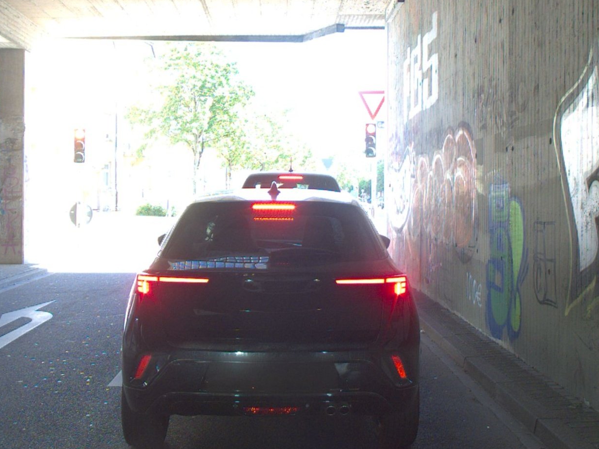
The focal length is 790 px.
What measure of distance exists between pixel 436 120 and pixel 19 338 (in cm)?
608

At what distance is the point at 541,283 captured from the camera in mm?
6655

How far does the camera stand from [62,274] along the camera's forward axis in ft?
48.2

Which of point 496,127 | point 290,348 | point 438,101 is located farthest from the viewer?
point 438,101

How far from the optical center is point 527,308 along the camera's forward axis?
23.1 feet

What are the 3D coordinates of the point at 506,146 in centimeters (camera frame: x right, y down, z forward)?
(201, -73, 762)

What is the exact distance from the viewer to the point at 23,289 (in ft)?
40.5

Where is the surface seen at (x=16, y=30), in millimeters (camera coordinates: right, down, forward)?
(-5307, -3472, 14755)

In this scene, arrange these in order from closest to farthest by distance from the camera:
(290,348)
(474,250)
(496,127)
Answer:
(290,348) → (496,127) → (474,250)

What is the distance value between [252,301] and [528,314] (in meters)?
3.63

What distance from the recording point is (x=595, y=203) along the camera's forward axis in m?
5.51

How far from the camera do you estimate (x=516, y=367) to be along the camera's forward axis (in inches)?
265

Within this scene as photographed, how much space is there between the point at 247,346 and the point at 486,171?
487 cm

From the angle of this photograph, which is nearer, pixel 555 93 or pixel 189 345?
pixel 189 345

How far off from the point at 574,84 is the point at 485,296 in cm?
313

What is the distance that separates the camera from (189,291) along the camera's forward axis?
14.2 feet

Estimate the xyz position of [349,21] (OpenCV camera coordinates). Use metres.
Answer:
(1.03, -3.98, 16.05)

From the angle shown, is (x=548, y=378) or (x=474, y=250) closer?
(x=548, y=378)

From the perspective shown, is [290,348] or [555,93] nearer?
[290,348]

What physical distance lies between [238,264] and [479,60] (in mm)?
5171

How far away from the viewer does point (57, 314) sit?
32.3 ft

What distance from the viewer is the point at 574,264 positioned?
5.90 metres

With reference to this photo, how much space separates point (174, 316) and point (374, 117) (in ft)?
51.5
